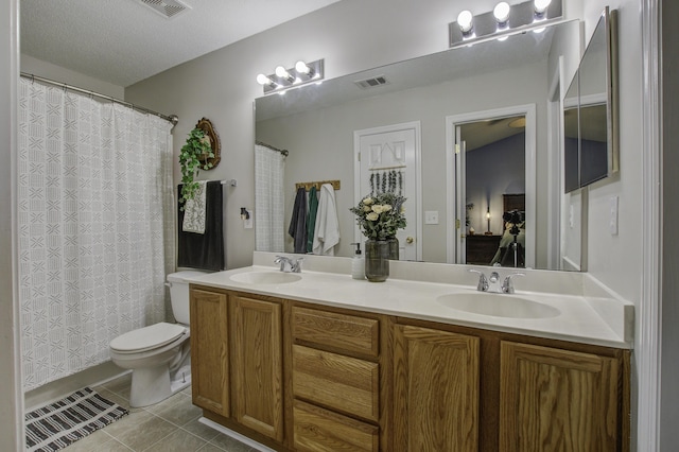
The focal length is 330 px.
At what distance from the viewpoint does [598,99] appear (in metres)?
1.08

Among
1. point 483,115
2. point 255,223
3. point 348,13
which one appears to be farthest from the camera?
point 255,223

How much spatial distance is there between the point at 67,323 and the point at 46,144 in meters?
1.14

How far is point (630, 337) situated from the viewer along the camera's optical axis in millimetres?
897

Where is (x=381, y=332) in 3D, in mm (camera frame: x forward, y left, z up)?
(1272, -163, -414)

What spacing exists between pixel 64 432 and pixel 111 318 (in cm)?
71

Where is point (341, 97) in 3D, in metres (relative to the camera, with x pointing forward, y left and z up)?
(2.00, -0.01, 0.79)

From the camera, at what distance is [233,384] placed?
5.60 feet

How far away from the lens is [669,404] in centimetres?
75

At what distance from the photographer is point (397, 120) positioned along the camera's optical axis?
1.83m

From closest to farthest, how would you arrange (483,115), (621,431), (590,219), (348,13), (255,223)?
(621,431) → (590,219) → (483,115) → (348,13) → (255,223)

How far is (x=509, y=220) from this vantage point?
5.14 ft

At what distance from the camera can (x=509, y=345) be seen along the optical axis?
1.04 m

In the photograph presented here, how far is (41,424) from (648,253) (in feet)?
9.63

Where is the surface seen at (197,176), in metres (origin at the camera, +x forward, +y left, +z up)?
(2.64, 1.14, 0.40)

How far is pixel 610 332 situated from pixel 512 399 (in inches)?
13.9

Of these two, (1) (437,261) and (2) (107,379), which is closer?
(1) (437,261)

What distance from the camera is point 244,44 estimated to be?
92.3 inches

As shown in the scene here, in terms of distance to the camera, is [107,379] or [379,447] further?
[107,379]

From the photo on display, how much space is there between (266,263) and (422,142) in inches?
52.2

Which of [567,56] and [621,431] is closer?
[621,431]

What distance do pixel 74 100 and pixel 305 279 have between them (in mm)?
1922

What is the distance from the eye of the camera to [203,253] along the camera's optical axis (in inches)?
100.0
